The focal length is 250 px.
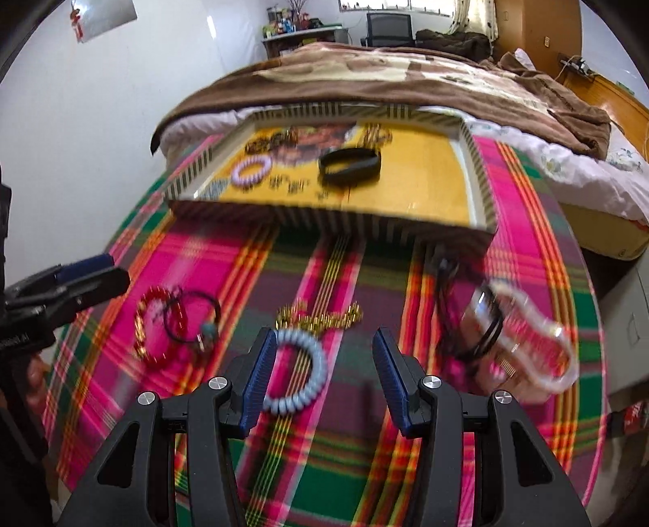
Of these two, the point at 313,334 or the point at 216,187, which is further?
the point at 216,187

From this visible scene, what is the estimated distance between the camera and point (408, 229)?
17.2 cm

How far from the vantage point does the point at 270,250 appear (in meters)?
0.208

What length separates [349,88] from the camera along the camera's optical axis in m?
0.586

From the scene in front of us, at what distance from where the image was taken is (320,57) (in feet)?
2.775

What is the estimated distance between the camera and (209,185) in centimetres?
28.7

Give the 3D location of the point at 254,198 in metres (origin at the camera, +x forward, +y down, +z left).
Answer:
(0.249, -0.068, 0.073)

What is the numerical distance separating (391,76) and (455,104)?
0.303 m

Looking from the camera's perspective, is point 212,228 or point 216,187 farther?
point 216,187

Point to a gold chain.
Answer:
(320, 317)

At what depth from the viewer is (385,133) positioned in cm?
30.1

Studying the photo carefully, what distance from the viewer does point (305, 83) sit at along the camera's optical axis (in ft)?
2.185

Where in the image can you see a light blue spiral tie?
(295, 369)

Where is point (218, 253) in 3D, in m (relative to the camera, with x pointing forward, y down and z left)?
(0.216, -0.010, 0.097)

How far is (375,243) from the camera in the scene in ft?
0.648

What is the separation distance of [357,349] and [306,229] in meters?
0.108

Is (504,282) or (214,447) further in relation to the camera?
(504,282)

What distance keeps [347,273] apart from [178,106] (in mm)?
867

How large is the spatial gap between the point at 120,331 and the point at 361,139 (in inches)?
14.00
